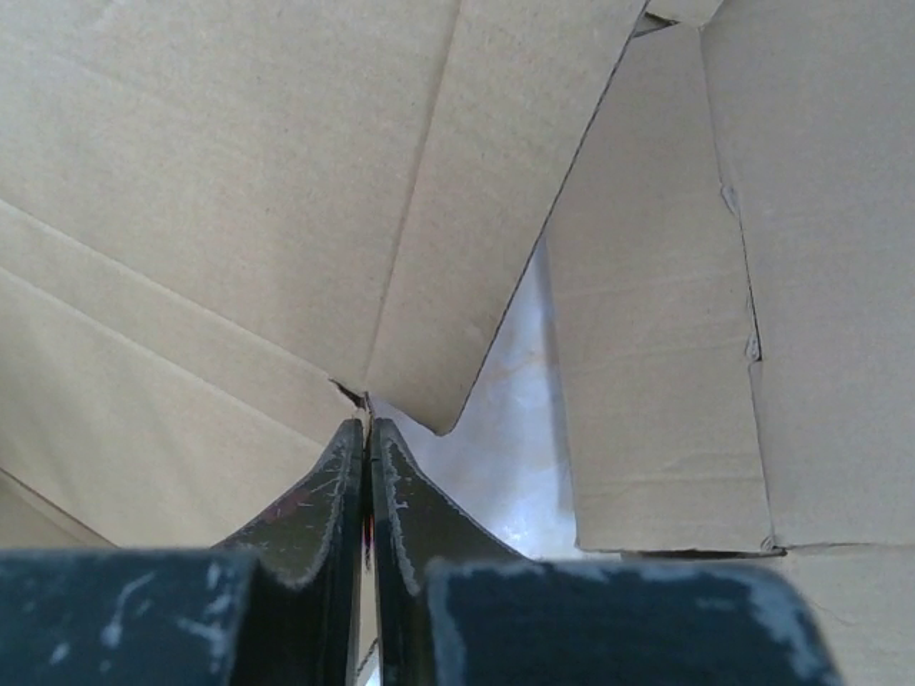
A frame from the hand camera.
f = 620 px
Query: Splitting the photo down the middle, which half would be safe to throw away if the part of the plain brown corrugated paper box at 825,217 is needed, left or right?
Result: left
Query: Is a small rightward camera yaw a good way to centre the plain brown corrugated paper box at 825,217?
Result: yes
